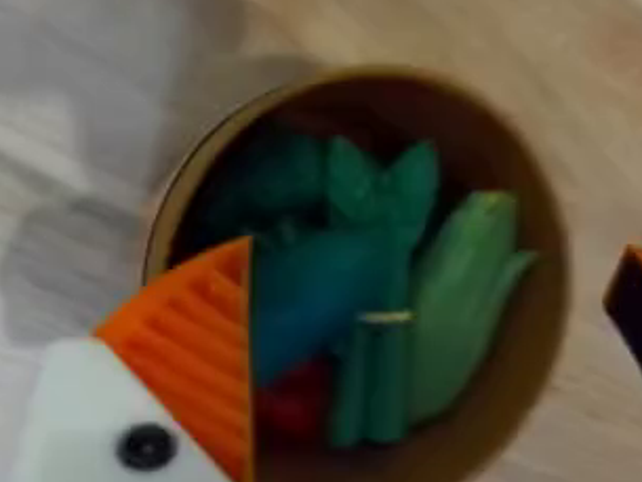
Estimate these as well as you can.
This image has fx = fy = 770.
How far does the camera sit from the bucket at <514, 424>? Not visible? Then just say "None". Answer: That's 0.272 metres.
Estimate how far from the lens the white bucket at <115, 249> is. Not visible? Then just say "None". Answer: None
